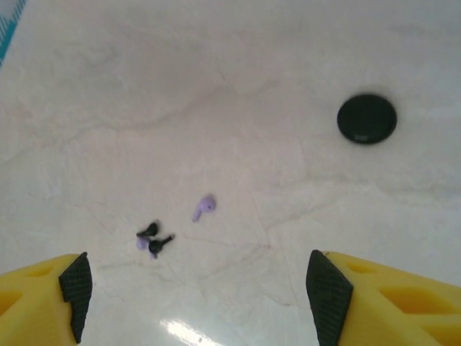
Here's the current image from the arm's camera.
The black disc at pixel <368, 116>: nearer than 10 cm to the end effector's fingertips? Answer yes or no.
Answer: No.
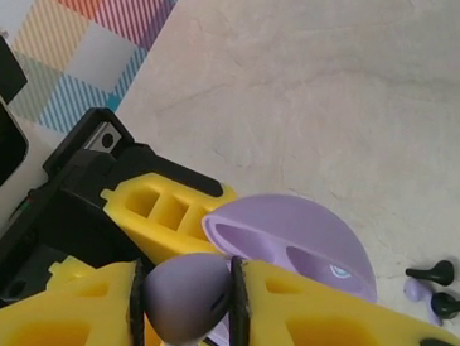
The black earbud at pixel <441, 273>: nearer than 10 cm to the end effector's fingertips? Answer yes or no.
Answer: No.
